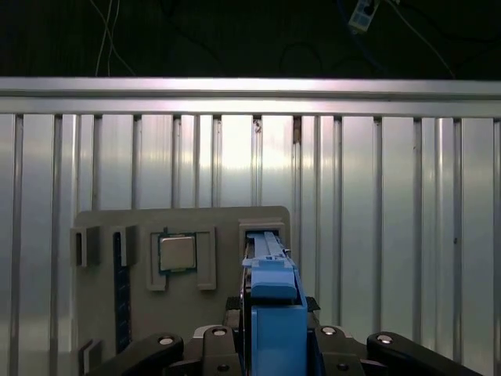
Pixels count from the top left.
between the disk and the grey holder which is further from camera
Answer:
The grey holder is the farther one.
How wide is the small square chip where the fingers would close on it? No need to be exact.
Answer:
Probably around 0.03 m.
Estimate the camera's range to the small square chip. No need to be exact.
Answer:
Close to 0.29 m.
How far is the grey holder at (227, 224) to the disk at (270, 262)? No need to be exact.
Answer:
~0.16 m
